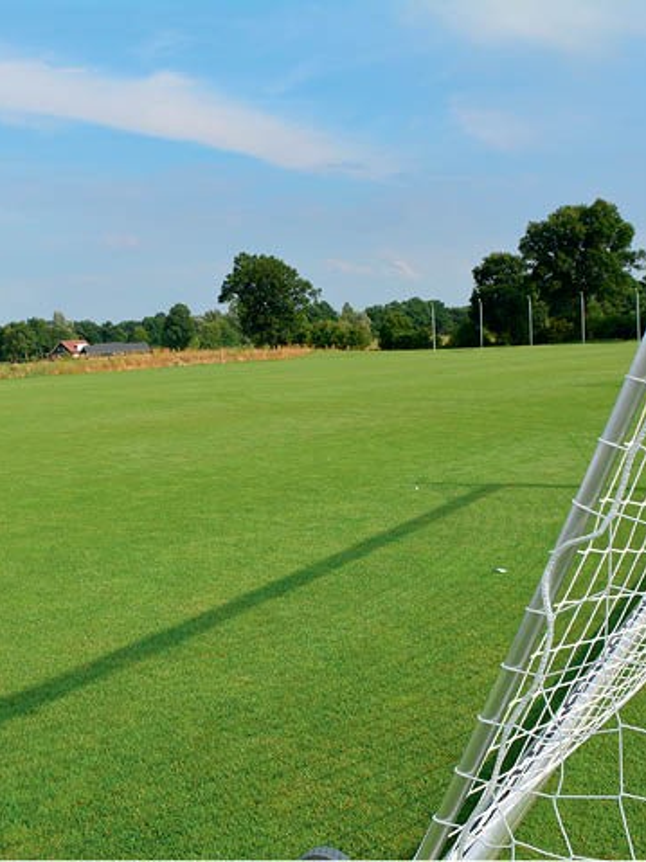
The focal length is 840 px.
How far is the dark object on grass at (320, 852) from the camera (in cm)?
205.5
